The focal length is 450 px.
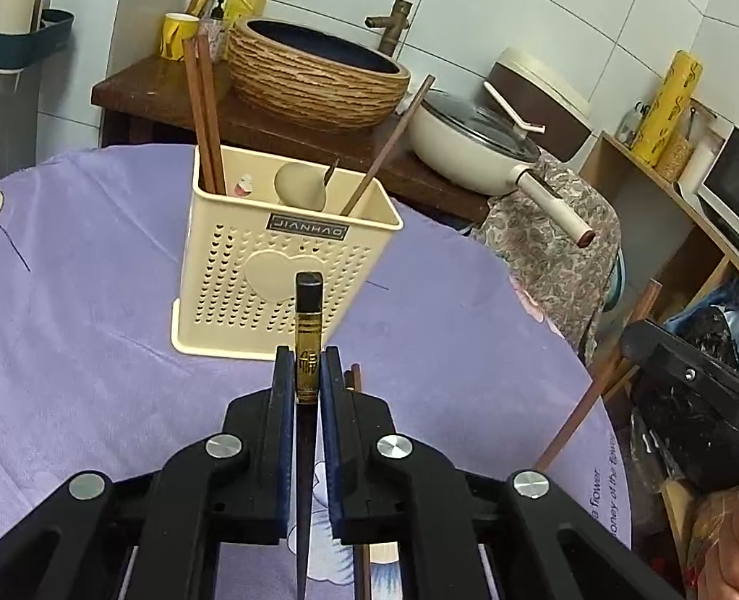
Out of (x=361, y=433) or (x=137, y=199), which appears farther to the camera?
(x=137, y=199)

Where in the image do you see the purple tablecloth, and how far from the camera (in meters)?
[16,356], 0.255 meters

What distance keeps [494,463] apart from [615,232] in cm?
76.2

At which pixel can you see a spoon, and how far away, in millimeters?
[299, 186], 328 millimeters

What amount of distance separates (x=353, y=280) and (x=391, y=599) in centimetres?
23.4

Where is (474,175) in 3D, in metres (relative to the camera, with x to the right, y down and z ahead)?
(0.200, -0.225, 0.789)

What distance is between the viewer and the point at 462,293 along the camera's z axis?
0.547 metres

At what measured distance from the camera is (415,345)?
45.5 cm

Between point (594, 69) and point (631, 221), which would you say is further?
point (631, 221)

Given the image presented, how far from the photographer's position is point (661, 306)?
1.131 meters

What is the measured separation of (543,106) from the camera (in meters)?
0.910

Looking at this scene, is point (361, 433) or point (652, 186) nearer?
point (361, 433)

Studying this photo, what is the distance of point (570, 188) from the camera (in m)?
0.821

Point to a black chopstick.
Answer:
[309, 313]

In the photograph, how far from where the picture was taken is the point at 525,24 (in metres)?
0.996

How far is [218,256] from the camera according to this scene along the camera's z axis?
0.276 meters

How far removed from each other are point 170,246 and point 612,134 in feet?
4.459

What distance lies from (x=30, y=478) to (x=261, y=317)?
0.209 metres

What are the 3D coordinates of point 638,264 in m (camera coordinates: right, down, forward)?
(0.858, -0.084, 1.225)

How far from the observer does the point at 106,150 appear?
1.499ft
